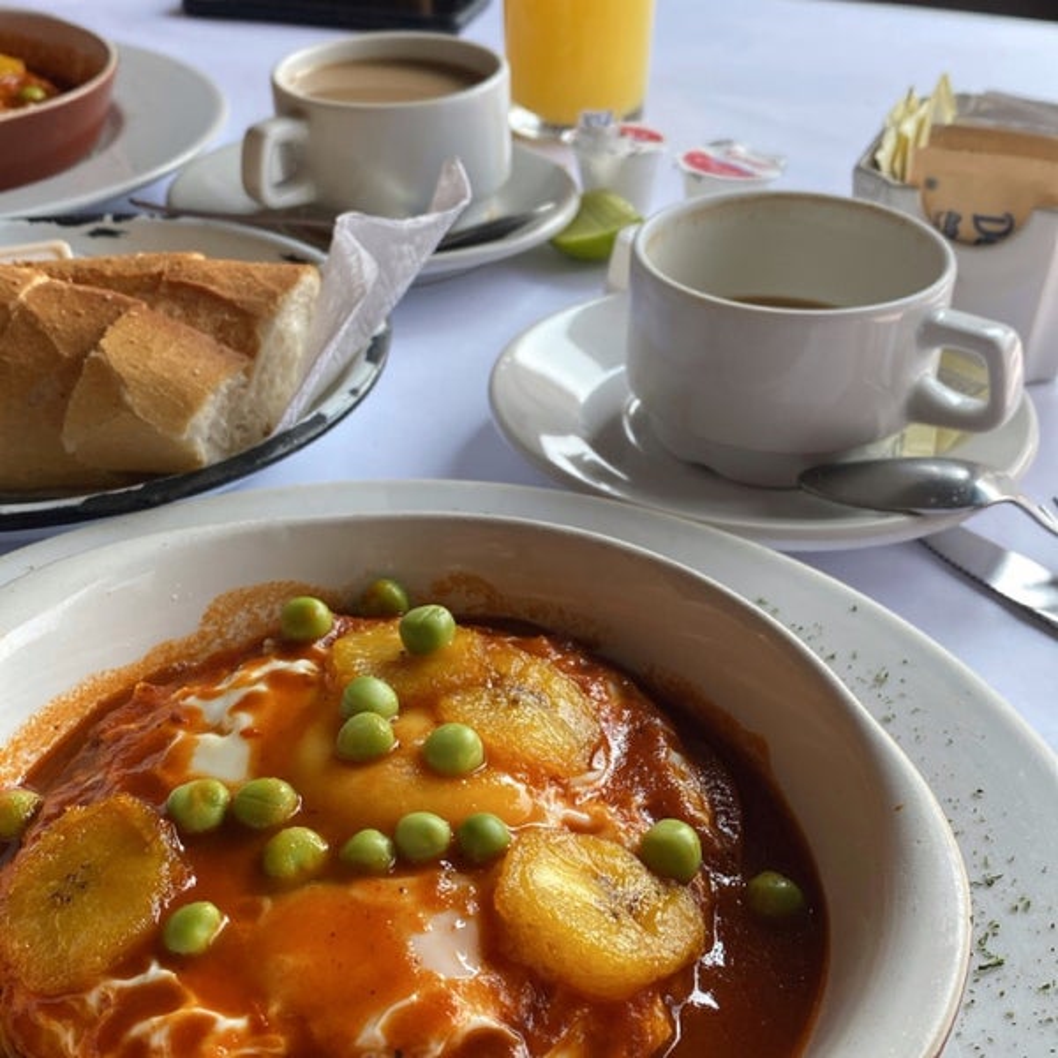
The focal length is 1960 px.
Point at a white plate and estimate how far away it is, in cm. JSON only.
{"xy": [637, 469], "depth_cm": 53.9}
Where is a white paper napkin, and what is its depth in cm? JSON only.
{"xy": [369, 283], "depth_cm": 56.2}
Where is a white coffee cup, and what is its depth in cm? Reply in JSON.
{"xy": [804, 332], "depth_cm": 51.2}
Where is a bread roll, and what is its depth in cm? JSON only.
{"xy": [223, 311], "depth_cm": 55.4}
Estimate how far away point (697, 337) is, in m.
0.522
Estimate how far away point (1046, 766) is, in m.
0.431
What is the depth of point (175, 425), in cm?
52.0
